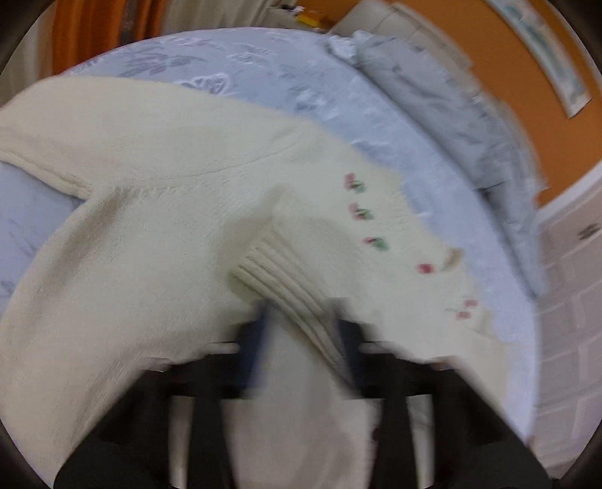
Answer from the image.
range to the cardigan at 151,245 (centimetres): 12
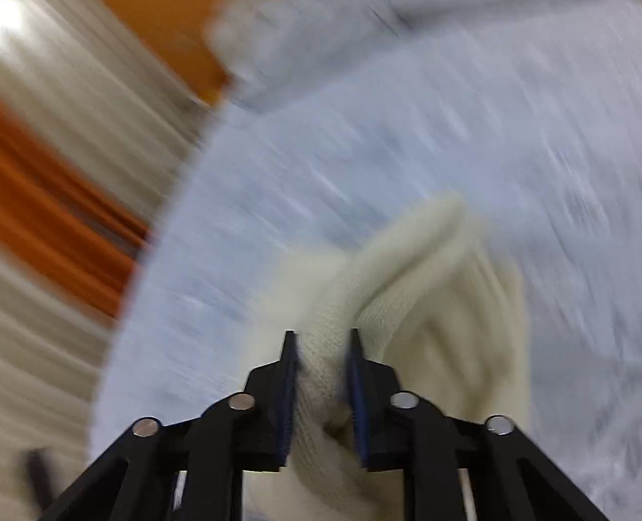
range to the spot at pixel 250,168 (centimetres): 72
